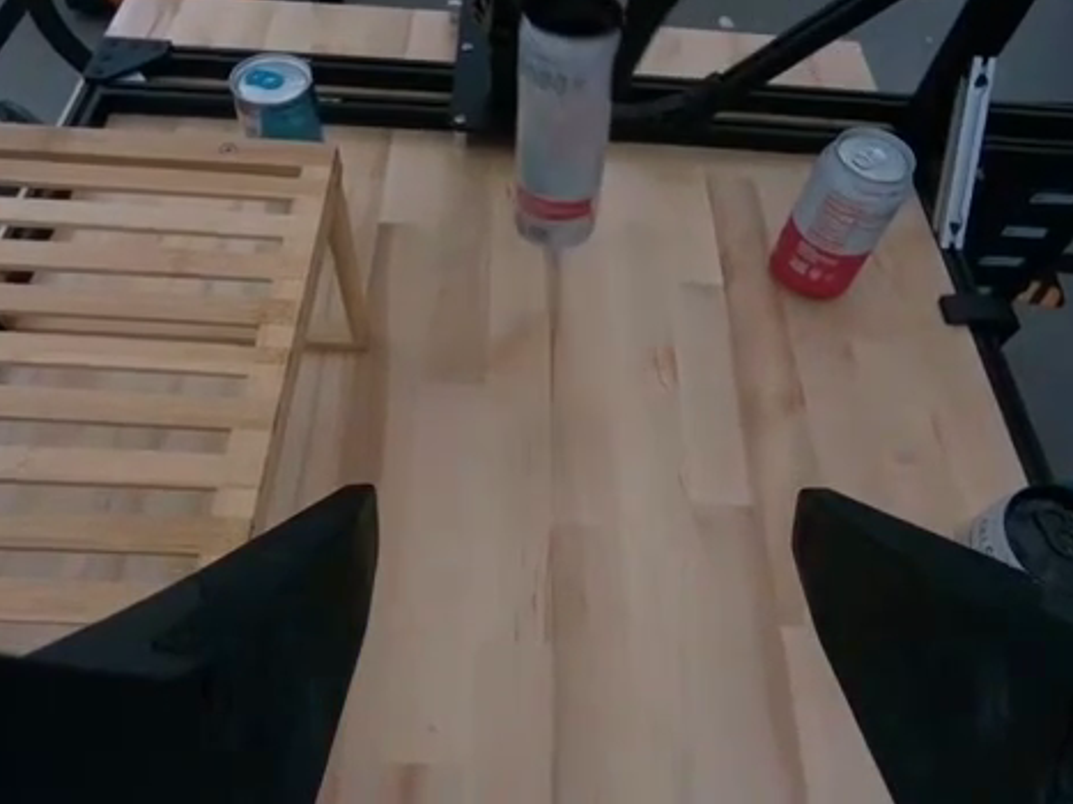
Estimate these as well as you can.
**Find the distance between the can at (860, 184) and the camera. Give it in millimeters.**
491mm

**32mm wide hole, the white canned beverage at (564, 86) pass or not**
Nope

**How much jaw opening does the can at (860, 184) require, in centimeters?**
6.2cm

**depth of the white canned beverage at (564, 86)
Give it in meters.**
0.417m

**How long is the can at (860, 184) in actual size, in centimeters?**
12.5cm

